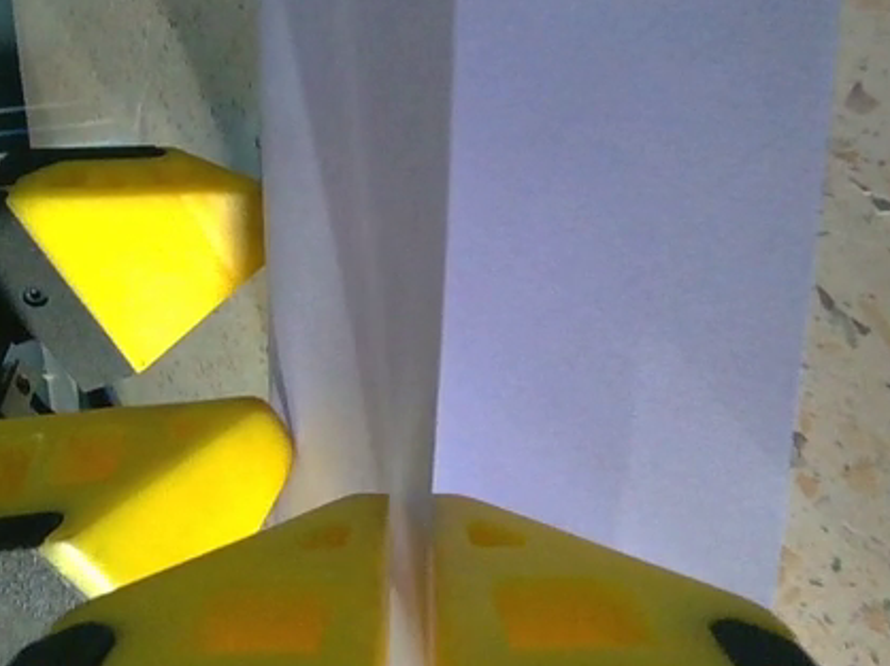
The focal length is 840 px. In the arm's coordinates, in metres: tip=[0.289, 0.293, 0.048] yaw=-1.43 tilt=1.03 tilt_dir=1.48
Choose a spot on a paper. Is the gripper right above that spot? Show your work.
Paper: pixel (544, 130)
Where the gripper would land: (634, 445)
Offset right in the image ≈ -0.019 m
Offset up in the image ≈ 0.040 m
Image right, in the arm's axes = (cos(yaw), sin(yaw)) = (cos(-1.43), sin(-1.43)) = (0.140, -0.990)
Image up, in the arm's axes = (-sin(yaw), cos(yaw)) = (0.990, 0.140)
Move = offset right × image right + offset up × image up = -0.019 × (0.140, -0.990) + 0.040 × (0.990, 0.140) = (0.037, 0.024) m
Target = tip + move = (0.289, 0.293) + (0.037, 0.024) = (0.326, 0.317) m
Length of the move = √(0.037² + 0.024²) = 0.044 m
Lined up (within 0.02 m)? 0.044 ≥ 0.02, so no
